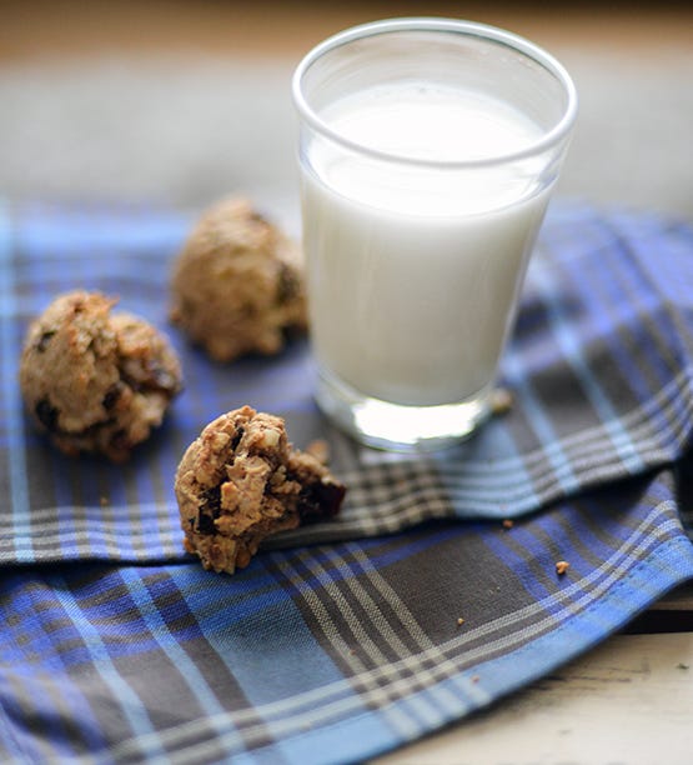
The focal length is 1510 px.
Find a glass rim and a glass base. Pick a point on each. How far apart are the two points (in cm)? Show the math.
Glass rim: at (438, 26), depth ≈ 40.9 cm
Glass base: at (400, 418), depth ≈ 43.1 cm
Difference in the image plane ≈ 10.7 cm
Depth difference = 43.1 - 40.9 = 2.2 cm
Distance = sqrt(difference in the image plane^2 + depth difference^2) = sqrt(10.7^2 + 2.2^2) = 10.9 cm
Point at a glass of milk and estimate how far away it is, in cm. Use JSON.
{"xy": [421, 214], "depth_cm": 37.6}
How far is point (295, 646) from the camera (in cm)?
37.5
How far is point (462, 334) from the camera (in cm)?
41.1
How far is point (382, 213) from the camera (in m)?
0.38
